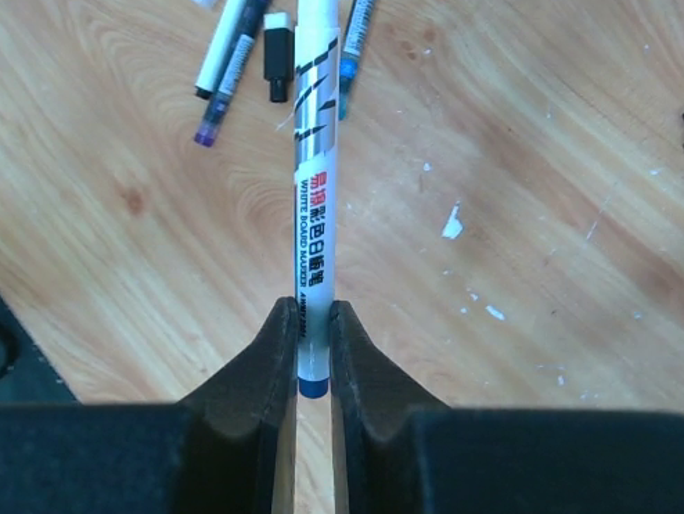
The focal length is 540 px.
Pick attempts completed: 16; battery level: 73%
(1) Compute the norm of the vector from the spot at pixel (623, 250) to the point at (243, 51). [m]
Solution: Best guess: 0.192 meters.
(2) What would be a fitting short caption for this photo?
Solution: Gripper holding a whiteboard marker
(3) How far from the camera would you say the white pen at (317, 121) is? [m]
Solution: Approximately 0.120 meters.
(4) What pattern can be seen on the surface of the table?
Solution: The table has a swirling wood grain pattern.
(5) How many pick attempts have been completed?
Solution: 16 pick attempts have been completed.
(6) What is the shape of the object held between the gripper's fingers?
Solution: It is a long, thin cylinder.
